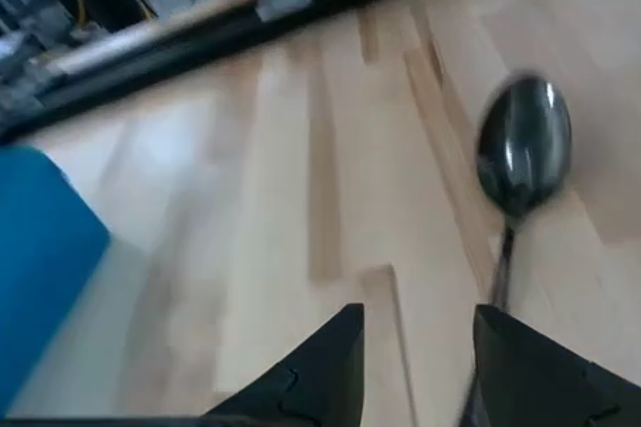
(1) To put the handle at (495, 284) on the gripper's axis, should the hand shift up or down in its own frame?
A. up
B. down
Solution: B. down
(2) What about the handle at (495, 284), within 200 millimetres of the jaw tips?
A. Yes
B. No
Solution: A. Yes
